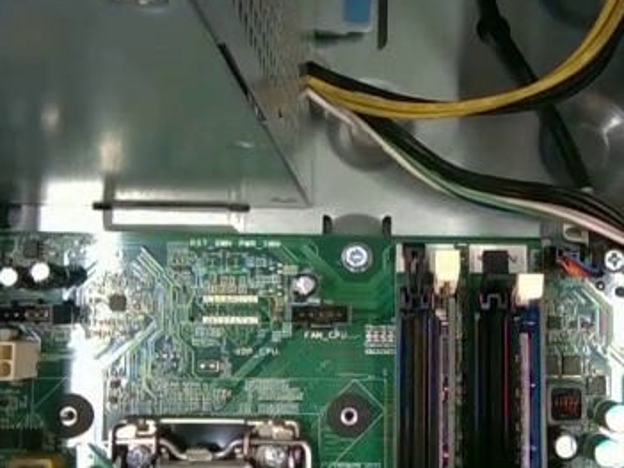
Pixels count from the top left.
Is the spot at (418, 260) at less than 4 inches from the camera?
No
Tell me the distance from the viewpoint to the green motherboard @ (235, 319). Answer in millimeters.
198 millimeters
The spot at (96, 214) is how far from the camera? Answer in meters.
0.209 meters
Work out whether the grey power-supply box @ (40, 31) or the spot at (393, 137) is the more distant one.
The spot at (393, 137)
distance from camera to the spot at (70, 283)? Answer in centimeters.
20.3 centimeters
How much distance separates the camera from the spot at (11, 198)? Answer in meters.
0.205 meters
